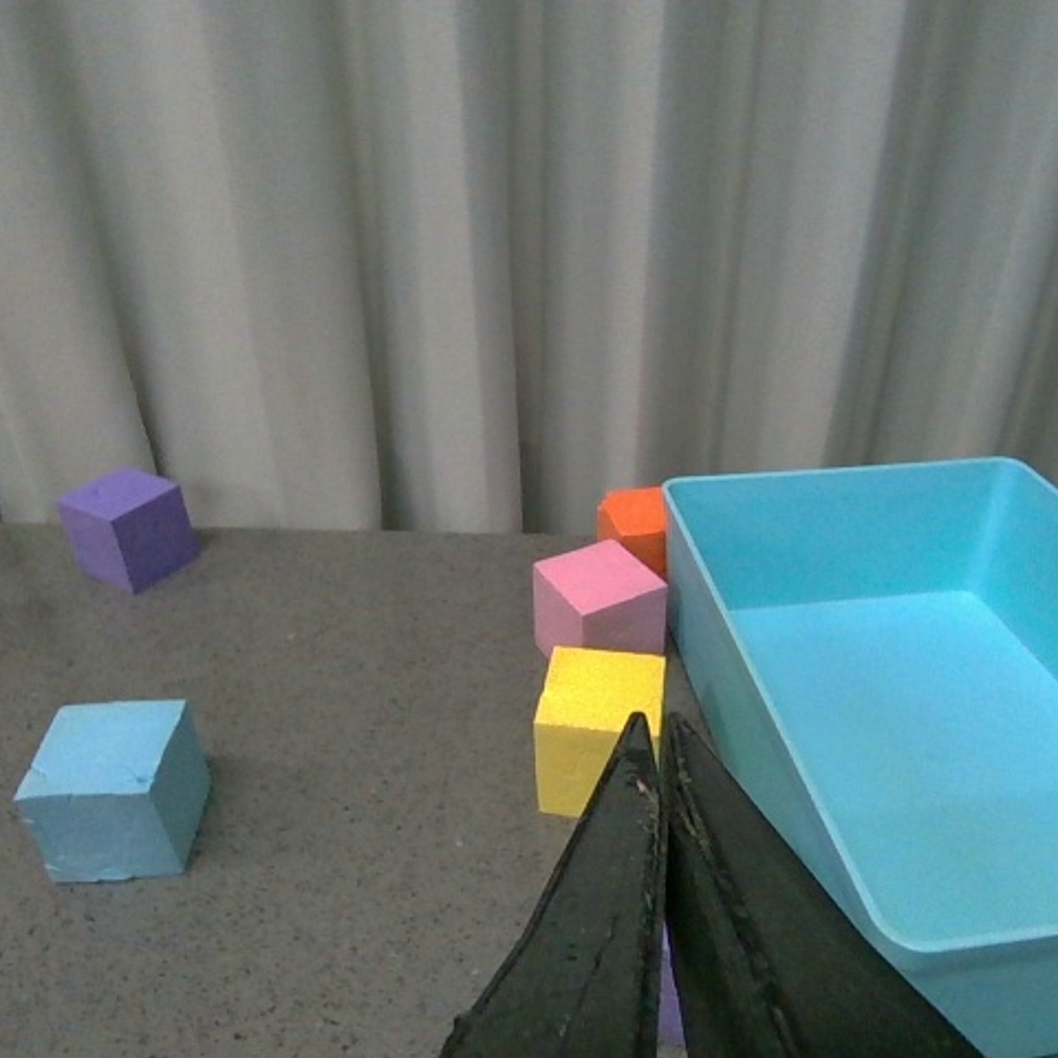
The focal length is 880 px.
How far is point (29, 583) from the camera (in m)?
0.636
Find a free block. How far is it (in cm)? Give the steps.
Location: (111, 794)
Opposite edges: (16, 794), (207, 788)
Size in the image = sqrt((207 - 16)^2 + (794 - 788)^2) = 191 px
Real size: about 8.6 cm
Distance from the camera = focal length * real size / size in the image = 880 * 8.6 / 191 = 39.6 cm
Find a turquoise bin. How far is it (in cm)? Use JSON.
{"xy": [997, 728], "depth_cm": 49.9}
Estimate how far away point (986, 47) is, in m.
0.560
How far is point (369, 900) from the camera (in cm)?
40.4
